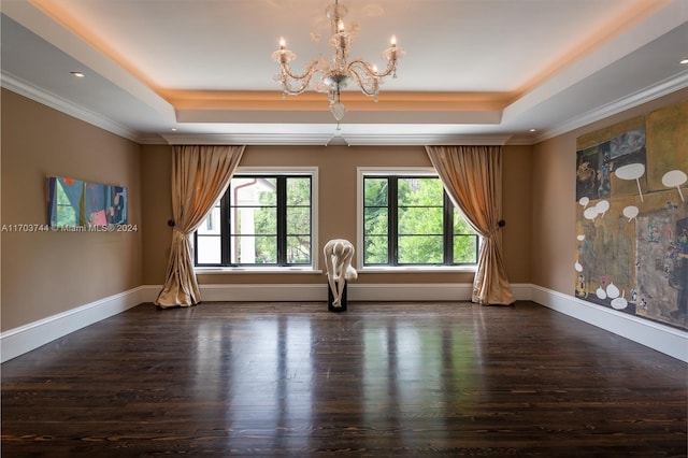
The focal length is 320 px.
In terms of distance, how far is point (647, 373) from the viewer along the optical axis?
2738 mm

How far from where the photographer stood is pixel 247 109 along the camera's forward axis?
170 inches

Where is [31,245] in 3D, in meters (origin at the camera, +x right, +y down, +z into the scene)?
(-3.19, 0.17, 3.26)

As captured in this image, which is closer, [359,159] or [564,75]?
[564,75]

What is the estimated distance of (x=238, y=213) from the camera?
5.34 m

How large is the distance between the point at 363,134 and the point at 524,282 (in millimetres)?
3574

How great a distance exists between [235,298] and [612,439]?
4704 millimetres

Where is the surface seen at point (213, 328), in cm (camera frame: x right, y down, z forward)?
(-160, 122, 391)

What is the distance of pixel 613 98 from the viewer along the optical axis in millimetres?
3520

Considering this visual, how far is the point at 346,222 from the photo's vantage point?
5.25 m

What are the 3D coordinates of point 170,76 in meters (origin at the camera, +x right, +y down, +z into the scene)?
(-2.05, -1.79, 3.76)

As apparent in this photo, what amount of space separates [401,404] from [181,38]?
12.0ft

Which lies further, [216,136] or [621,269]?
[216,136]

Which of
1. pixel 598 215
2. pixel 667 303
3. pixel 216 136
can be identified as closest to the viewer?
pixel 667 303

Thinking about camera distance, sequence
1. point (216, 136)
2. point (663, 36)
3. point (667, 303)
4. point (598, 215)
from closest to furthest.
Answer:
point (663, 36), point (667, 303), point (598, 215), point (216, 136)

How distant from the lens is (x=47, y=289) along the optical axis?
3.46 m

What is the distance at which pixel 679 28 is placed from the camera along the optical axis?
222cm

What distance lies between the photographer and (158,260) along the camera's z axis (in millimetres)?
5156

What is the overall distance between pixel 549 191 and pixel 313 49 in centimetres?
399

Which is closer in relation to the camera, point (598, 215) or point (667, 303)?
point (667, 303)

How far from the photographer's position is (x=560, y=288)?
4.63 metres

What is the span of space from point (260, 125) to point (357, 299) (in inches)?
120

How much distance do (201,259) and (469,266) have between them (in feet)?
14.7
